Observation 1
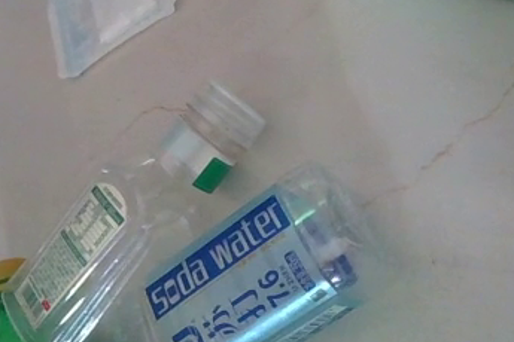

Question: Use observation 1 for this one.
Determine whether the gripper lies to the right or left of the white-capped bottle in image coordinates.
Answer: Right.

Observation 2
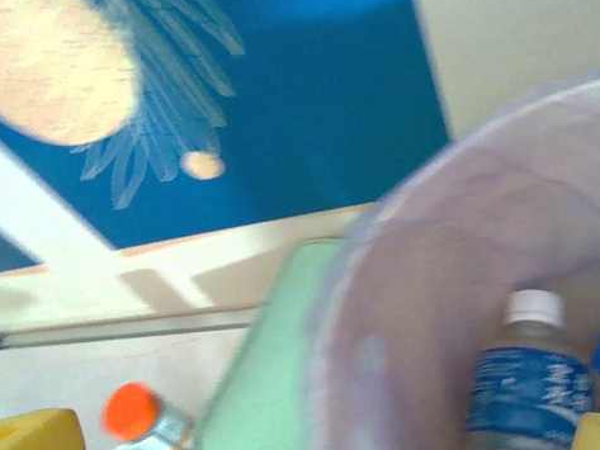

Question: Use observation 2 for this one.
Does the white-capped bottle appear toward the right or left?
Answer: Right.

